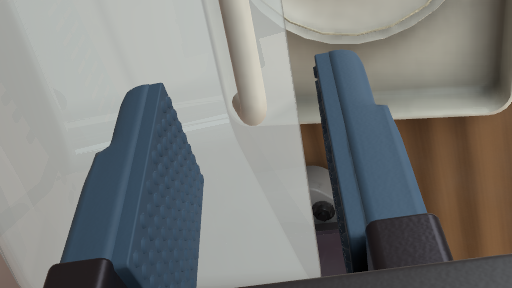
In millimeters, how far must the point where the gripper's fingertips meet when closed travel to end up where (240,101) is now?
51

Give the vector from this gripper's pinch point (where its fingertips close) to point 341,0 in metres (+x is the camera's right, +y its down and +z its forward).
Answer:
(0.076, -0.120, 0.297)

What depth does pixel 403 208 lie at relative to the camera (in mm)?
79

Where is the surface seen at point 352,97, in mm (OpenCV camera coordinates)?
(20, -10, 101)

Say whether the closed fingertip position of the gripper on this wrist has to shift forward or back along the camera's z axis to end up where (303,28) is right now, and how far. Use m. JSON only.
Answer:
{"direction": "forward", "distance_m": 0.306}

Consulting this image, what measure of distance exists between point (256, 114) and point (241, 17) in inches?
1.45

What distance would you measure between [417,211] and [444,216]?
52.0 centimetres

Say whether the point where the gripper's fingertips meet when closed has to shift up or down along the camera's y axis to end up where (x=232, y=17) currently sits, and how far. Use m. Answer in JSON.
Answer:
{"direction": "up", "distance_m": 0.037}

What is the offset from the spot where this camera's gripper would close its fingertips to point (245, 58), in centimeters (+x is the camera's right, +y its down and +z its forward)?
(-0.3, -2.4, 3.9)

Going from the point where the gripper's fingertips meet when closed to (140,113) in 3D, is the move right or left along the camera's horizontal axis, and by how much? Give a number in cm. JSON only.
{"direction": "left", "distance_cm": 2.5}

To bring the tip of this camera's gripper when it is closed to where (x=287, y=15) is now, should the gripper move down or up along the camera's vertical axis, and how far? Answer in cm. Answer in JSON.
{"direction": "up", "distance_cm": 10.9}

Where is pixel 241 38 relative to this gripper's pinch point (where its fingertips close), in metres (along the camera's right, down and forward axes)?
(-0.004, -0.031, 0.036)

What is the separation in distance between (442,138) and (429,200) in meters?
0.08

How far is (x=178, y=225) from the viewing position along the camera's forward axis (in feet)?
0.37

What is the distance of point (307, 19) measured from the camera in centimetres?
43.6

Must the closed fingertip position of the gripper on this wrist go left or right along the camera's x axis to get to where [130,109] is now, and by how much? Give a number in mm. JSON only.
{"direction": "left", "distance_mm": 28}

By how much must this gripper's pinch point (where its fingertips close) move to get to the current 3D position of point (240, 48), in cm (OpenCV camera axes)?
(-0.4, -2.7, 3.7)

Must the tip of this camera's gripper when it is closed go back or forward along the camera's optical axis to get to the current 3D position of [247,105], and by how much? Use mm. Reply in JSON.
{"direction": "forward", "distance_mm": 49}

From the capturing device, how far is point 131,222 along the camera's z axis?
90mm

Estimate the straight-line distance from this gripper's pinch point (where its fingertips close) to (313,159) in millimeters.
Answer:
432
